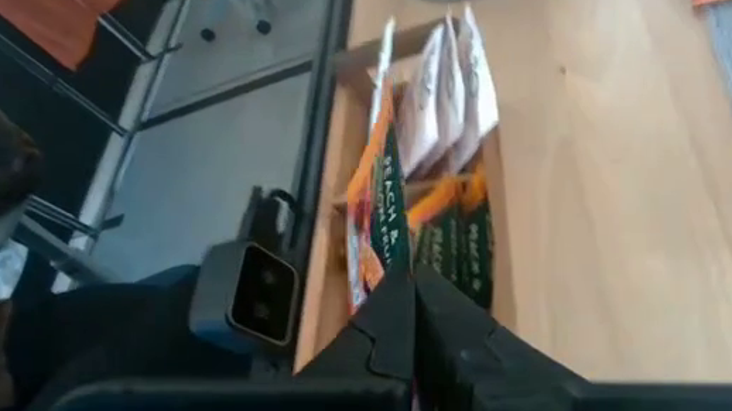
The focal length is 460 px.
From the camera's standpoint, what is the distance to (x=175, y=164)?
198.9 cm

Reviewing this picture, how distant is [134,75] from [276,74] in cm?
109.4

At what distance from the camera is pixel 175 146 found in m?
2.07

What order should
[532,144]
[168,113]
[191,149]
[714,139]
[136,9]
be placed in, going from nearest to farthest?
[714,139]
[532,144]
[191,149]
[168,113]
[136,9]

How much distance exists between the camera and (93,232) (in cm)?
201.8

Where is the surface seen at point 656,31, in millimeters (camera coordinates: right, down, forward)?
(153, -92, 242)

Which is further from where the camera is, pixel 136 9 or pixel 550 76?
pixel 136 9

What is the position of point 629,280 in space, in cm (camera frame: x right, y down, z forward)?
(10.9, 3.1, 18.7)

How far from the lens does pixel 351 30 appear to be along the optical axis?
372 millimetres

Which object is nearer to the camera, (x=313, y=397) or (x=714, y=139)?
(x=313, y=397)

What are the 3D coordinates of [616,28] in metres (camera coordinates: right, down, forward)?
(0.139, -0.098, 0.254)

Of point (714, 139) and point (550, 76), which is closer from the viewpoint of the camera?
point (714, 139)

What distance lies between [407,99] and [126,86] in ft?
8.90

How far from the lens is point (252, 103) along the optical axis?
6.398 ft

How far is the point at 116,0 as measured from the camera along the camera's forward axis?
8.311 ft

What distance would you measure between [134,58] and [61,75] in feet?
1.74

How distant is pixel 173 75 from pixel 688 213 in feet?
8.63

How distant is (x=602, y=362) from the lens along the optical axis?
0.18 metres

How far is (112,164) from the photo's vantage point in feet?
7.33

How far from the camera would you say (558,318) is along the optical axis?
0.631 ft

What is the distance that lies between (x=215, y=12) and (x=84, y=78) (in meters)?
0.78

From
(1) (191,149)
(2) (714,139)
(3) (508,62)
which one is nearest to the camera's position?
(2) (714,139)

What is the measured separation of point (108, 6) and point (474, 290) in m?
2.90
